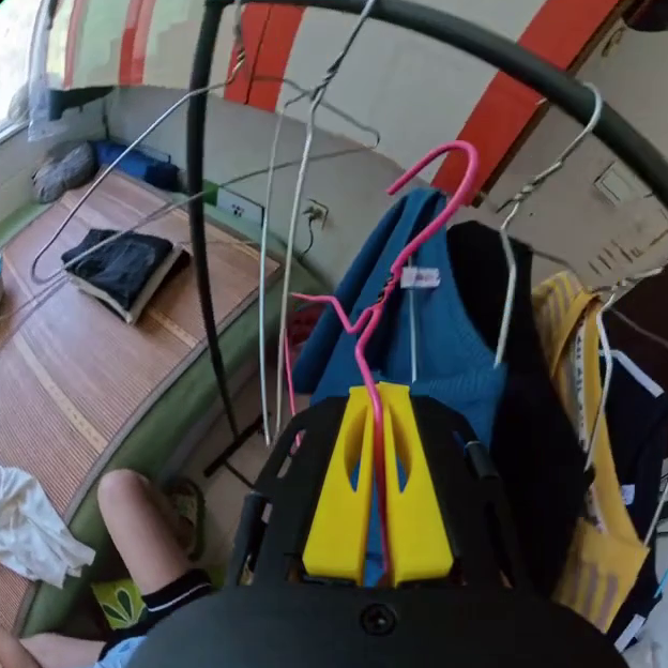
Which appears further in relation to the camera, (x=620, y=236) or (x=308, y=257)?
(x=308, y=257)

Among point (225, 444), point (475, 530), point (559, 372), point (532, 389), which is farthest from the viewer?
point (225, 444)

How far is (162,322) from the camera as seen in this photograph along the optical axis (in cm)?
68.2

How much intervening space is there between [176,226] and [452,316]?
1.043 meters

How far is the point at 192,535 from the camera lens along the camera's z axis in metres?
0.659

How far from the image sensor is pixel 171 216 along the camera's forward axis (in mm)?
959

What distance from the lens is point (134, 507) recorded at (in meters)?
0.417

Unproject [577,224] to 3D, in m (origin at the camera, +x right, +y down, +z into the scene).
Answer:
(0.501, -0.262, 0.491)

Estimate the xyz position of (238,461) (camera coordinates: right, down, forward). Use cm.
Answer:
(-31.1, 38.5, 86.4)

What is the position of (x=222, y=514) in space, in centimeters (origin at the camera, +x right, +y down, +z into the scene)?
(-35.2, 51.2, 75.9)

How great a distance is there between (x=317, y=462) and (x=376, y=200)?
32.05 inches

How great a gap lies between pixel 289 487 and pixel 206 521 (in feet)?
2.978

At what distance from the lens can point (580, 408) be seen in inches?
6.20

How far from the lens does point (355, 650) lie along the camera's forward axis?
0.031 metres

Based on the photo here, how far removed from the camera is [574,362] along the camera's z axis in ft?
0.585

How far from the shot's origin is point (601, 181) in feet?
1.344

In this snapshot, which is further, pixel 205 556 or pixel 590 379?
pixel 205 556

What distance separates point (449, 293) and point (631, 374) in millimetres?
198

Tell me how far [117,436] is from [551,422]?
68.9 cm

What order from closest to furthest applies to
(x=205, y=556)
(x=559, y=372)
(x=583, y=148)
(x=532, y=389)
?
(x=532, y=389) → (x=559, y=372) → (x=583, y=148) → (x=205, y=556)

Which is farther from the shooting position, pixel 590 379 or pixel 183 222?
pixel 183 222

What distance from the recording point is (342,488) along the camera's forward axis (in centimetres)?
7.0

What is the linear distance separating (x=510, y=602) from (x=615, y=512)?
139 mm
